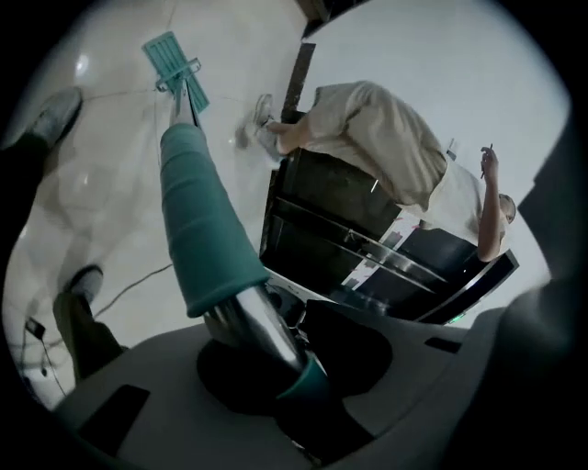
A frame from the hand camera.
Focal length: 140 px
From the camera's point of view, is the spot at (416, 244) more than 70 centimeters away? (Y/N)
Y
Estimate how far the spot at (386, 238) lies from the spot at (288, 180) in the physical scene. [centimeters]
130.4 centimeters
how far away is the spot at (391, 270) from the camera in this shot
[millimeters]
1538 millimeters
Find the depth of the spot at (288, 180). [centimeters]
150.1 centimeters
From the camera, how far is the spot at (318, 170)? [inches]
52.0 inches
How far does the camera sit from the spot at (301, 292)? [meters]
2.222 meters
